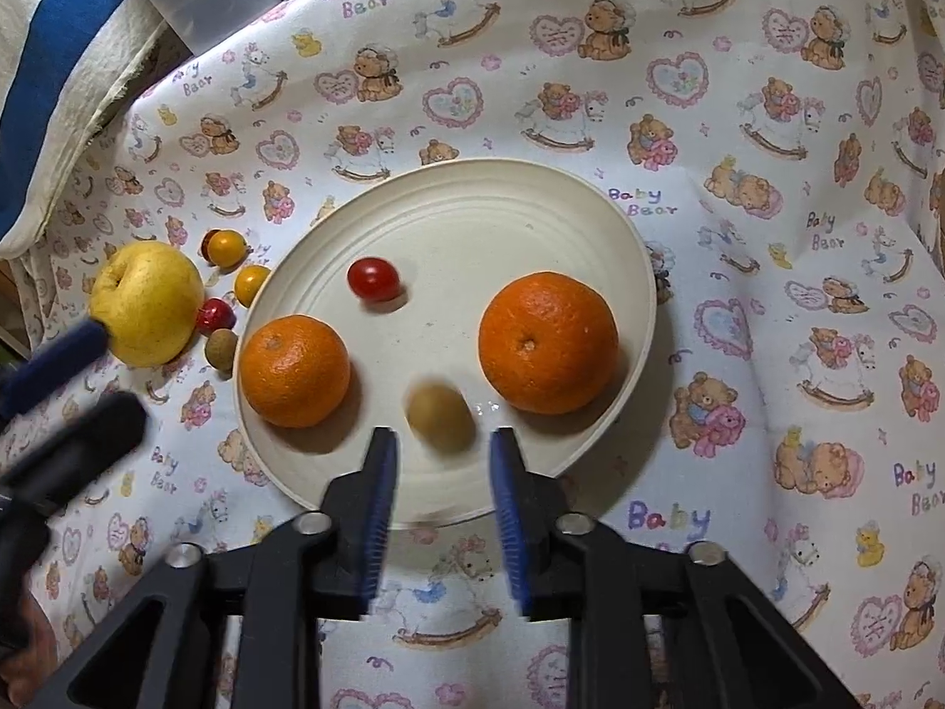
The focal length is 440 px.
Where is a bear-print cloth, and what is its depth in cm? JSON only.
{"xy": [764, 273], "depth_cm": 18.9}
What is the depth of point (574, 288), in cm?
14.1
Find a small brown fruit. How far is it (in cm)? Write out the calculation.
Location: (440, 417)
Opposite edges: (411, 387), (470, 447)
Apparent size = √((470 - 411)² + (447 - 387)²) = 84 px
Actual size ≈ 3.2 cm
Depth = focal length · actual size / apparent size = 440 · 3.2 / 84 = 16.8 cm
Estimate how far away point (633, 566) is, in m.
0.065
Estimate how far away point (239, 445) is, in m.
0.207
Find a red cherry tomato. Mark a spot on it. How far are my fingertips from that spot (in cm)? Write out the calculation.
Where the fingertips would meet: at (448, 448), depth ≈ 12.9 cm
Red cherry tomato: at (374, 278), depth ≈ 21.4 cm
Ahead = object depth - fingertip depth = 21.4 - 12.9 = 8.5 cm
Right of the fingertips ≈ -3.6 cm
Down from the fingertips ≈ -6.1 cm
Total distance = √(ahead² + right² + down²) = √(8.5² + (-3.6)² + (-6.1)²) = 11.1 cm
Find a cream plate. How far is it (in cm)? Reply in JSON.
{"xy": [465, 181], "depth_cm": 23.8}
